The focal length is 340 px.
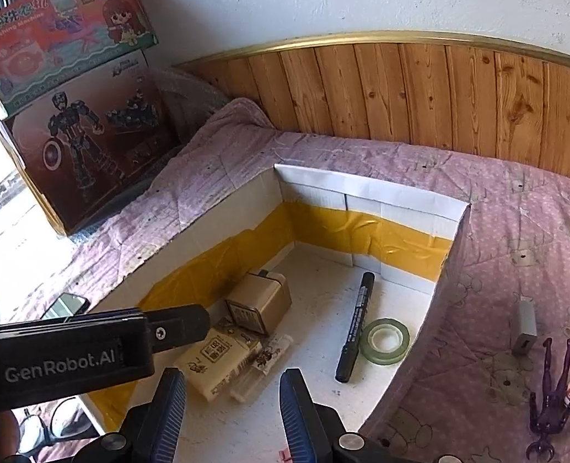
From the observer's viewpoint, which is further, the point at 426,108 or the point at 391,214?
the point at 426,108

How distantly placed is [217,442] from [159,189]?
1.911ft

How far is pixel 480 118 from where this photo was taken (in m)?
0.531

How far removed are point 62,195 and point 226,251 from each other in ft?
1.788

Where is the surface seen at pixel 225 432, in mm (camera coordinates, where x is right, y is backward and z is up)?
(-48, -255, -174)

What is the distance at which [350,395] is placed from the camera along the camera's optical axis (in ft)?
0.873

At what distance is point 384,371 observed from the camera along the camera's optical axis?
0.278 meters

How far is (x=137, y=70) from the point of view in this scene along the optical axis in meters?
0.787

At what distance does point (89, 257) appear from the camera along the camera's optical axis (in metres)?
0.565

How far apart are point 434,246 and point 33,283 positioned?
704 millimetres

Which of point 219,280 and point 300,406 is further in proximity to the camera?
point 219,280

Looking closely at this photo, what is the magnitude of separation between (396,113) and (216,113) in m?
0.427

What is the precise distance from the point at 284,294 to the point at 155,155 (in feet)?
2.316

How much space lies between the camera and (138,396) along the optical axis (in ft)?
0.952

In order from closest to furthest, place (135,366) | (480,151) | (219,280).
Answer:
(135,366)
(219,280)
(480,151)

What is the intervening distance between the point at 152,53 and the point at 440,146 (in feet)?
2.630

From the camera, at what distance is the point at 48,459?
0.774ft

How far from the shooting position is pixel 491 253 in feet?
1.220

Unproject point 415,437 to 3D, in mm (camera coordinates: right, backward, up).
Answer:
(113, -223, -158)

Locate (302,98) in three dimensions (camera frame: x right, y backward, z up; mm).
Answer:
(49, -741, 306)

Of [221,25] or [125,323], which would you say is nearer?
[125,323]

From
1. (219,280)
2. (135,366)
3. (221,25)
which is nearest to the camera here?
(135,366)

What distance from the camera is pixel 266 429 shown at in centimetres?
25.3
